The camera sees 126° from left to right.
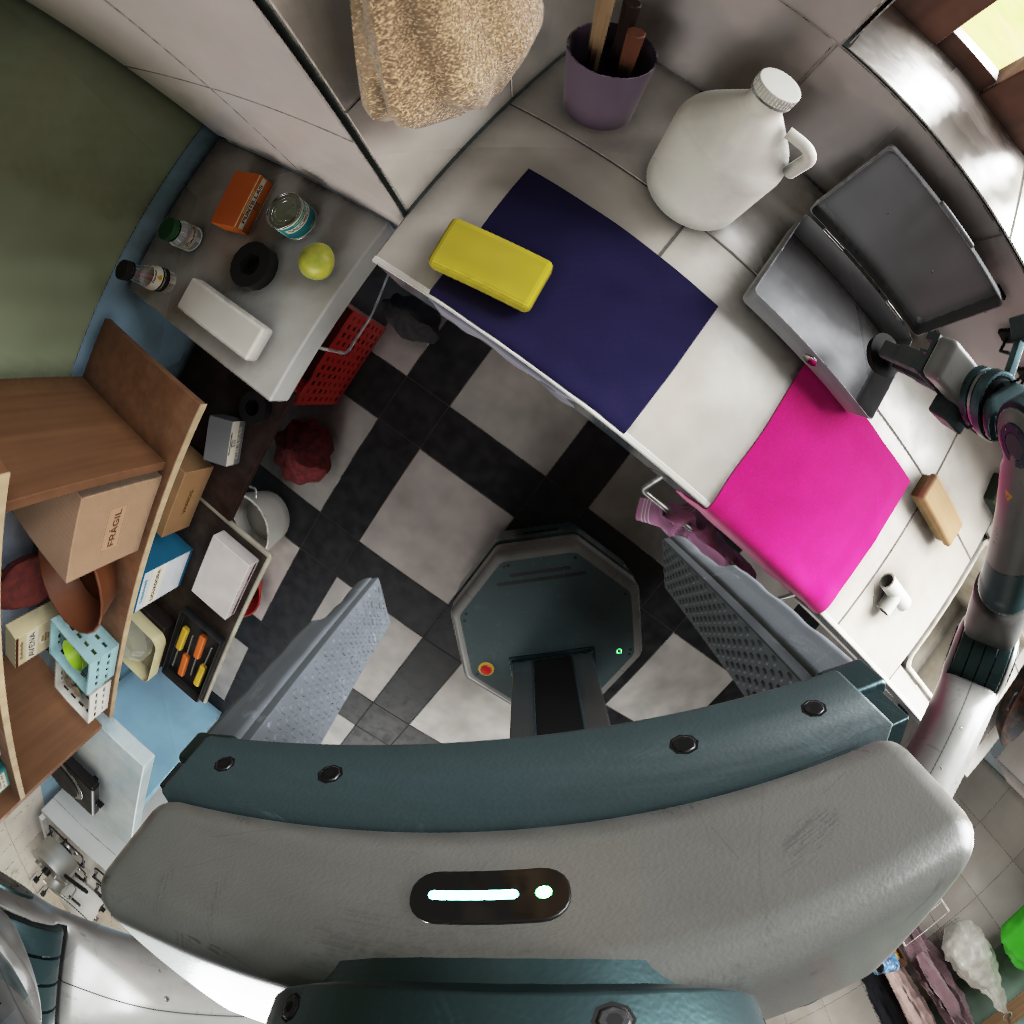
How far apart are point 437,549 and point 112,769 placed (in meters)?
1.299

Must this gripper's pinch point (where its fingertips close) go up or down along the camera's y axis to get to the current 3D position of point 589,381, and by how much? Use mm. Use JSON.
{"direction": "up", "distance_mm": 195}

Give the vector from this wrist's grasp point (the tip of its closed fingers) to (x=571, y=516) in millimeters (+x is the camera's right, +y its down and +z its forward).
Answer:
(189, -18, 1295)

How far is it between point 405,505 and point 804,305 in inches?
50.26

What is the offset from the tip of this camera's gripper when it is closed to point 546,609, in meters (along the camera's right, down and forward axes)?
(0.093, 0.244, 1.090)

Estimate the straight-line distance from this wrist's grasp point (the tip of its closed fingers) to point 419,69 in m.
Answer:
0.345

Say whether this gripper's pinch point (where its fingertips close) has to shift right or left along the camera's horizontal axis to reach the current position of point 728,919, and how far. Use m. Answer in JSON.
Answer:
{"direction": "right", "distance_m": 0.018}

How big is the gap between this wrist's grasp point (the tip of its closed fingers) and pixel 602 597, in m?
1.127

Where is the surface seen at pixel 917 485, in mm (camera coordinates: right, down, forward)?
(678, -44, 568)

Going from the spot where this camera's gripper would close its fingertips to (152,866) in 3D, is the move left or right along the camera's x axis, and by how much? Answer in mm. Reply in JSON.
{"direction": "left", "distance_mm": 58}

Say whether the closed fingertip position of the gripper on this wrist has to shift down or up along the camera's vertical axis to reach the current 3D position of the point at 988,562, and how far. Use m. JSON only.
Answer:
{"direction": "down", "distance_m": 0.021}

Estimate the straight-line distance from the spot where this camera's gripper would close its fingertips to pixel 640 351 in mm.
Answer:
445

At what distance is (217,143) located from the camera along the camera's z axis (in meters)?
0.553

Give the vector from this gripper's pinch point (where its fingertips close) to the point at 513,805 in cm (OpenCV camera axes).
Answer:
(-0.4, 0.9, -14.9)

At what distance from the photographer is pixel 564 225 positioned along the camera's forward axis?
51.4cm

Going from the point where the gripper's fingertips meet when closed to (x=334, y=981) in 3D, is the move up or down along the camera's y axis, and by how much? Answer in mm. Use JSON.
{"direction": "down", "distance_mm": 18}

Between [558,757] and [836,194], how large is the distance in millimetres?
707

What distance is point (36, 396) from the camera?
18.97 inches

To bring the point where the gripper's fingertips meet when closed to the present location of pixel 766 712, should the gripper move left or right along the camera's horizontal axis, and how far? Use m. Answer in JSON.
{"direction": "right", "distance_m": 0.038}

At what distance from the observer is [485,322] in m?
0.542
